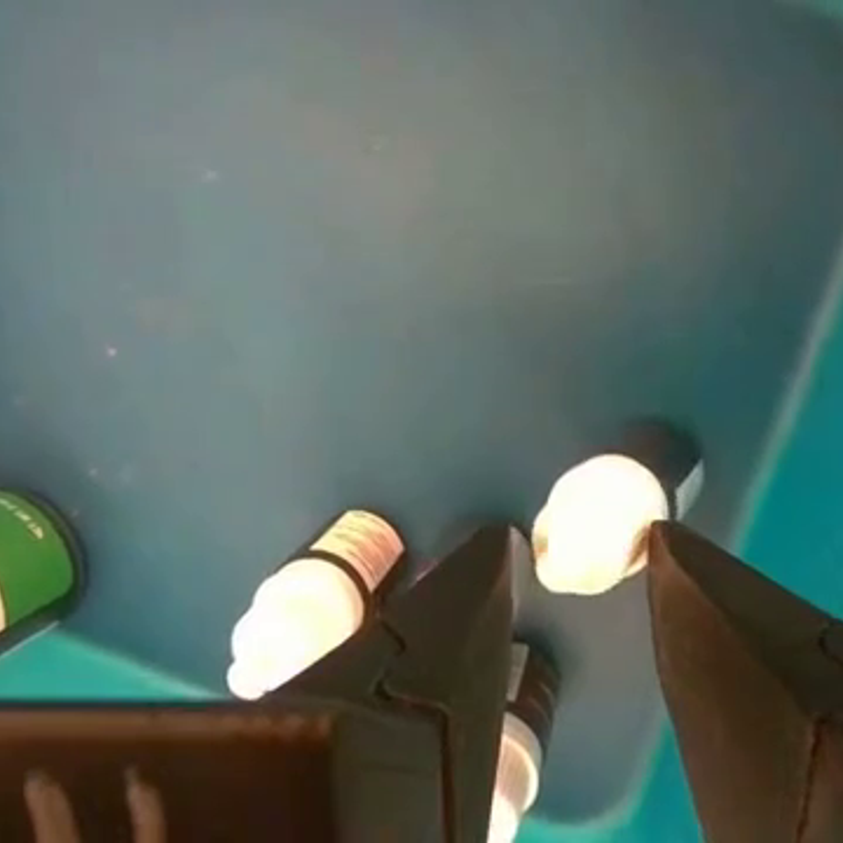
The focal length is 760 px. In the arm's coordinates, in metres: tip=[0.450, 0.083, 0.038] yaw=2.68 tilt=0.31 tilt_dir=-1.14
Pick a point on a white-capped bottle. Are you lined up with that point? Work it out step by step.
White-capped bottle: at (310, 605)
Spot straight below the gripper: (585, 560)
Gap right in the image: about -0.045 m
Gap up in the image: about -0.011 m
Image right, in the arm's axes = (cos(yaw), sin(yaw)) = (cos(2.68), sin(2.68)) = (-0.895, 0.445)
Image up, in the arm's axes = (-sin(yaw), cos(yaw)) = (-0.445, -0.895)
Move = gap right * image right + gap up * image up = -0.045 * (-0.895, 0.445) + (-0.011) * (-0.445, -0.895) = (0.045, -0.010) m
Goal = tip + move = (0.450, 0.083) + (0.045, -0.010) = (0.495, 0.073) m
Distance to move = sqrt(0.045^2 + (-0.010)^2) = 0.046 m
Lined up (within 0.02 m)? 0.046 >= 0.02, so no
